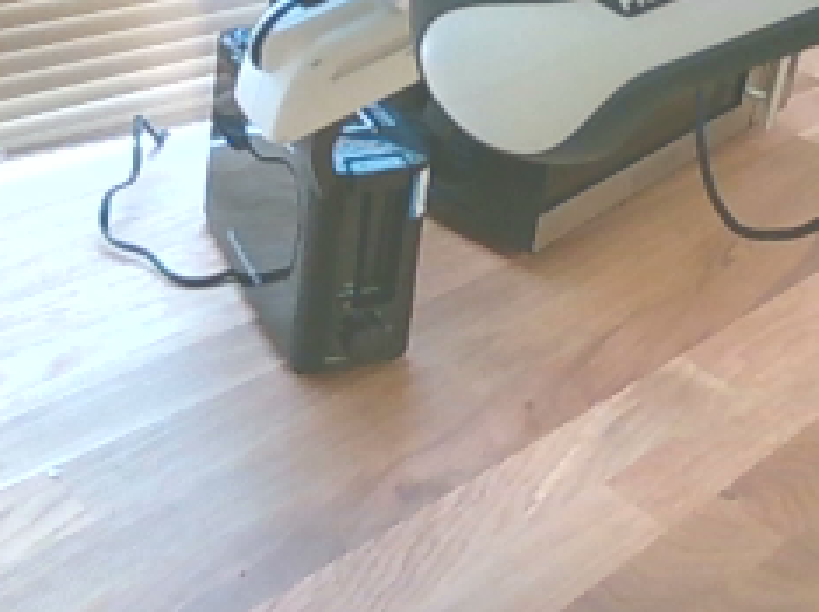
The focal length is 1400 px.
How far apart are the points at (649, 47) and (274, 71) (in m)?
0.233
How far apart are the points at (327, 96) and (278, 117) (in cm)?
2.7
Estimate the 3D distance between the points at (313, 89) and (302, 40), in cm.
3.5
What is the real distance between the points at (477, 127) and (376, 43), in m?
0.162
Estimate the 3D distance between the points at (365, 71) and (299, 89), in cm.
4.1
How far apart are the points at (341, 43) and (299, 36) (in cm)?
2.0
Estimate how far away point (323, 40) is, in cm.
63.1
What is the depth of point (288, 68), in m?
0.634
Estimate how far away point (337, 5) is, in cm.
64.0
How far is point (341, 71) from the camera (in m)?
0.664
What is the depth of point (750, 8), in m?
0.440
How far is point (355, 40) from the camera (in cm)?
64.5
